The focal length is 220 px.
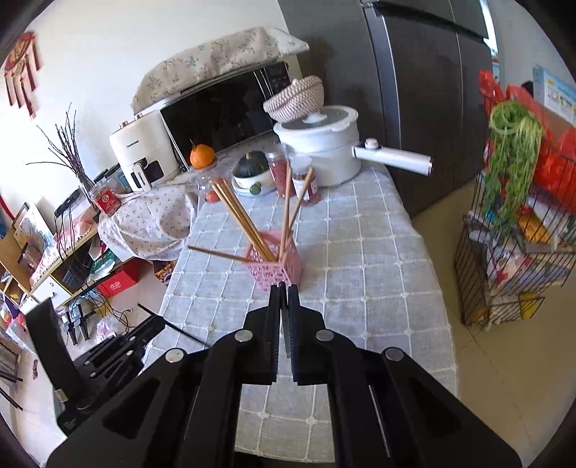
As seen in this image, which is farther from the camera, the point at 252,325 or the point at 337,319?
the point at 337,319

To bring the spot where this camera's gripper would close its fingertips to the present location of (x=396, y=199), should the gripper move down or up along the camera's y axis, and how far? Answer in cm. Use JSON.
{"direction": "up", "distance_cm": 13.3}

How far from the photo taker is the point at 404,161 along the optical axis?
1.477 ft

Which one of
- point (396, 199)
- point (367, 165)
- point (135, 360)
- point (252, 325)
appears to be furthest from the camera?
point (367, 165)

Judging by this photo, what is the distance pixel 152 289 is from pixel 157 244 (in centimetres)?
31.8

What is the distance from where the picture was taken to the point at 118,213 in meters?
0.745

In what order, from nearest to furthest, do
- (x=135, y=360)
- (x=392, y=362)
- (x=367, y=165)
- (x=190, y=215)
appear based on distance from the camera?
(x=392, y=362) < (x=135, y=360) < (x=367, y=165) < (x=190, y=215)

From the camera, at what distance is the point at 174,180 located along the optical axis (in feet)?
2.534

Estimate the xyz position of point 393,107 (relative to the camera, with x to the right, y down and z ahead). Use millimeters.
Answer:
(321, -382, 509)

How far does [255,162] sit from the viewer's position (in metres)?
0.639

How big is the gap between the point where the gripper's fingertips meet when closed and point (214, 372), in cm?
7.4

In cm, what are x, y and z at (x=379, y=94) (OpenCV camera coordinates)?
(29.3, -44.1, 52.7)

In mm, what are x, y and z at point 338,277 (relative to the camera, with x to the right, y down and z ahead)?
(105, 74, 412)

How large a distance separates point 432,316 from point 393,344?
0.085m

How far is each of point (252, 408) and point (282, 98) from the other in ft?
2.161

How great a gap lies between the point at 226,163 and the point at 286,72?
398 mm

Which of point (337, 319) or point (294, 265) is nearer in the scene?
point (337, 319)

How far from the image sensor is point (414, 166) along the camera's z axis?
439 millimetres

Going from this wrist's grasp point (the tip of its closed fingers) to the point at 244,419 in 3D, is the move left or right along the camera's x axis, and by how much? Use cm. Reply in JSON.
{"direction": "left", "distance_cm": 6.3}

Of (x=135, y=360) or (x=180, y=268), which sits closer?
(x=135, y=360)

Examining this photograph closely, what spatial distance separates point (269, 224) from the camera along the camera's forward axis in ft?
1.883

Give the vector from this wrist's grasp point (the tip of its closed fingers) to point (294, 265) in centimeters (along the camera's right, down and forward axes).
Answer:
(1.8, 1.4, 27.5)

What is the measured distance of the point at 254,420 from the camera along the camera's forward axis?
0.833 ft

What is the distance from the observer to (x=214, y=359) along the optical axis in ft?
0.213

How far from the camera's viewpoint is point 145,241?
2.662 feet

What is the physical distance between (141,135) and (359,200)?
77.7 cm

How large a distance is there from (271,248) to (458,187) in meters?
1.049
